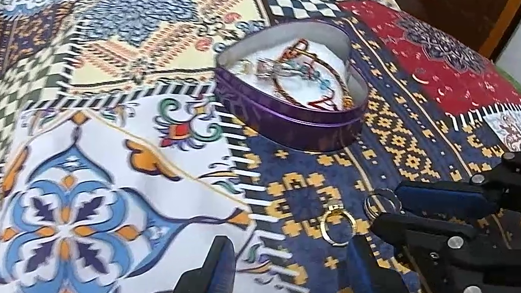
**Question:** How broad is the purple heart-shaped jewelry box (mm)?
**Answer:** approximately 85 mm

**Question:** Tell me the distance from the camera to the purple heart-shaped jewelry box. [mm]
**Answer:** approximately 170 mm

**Question:** What's the z-distance of the patchwork bedspread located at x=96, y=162 from the camera (mm)?
**Answer:** approximately 140 mm

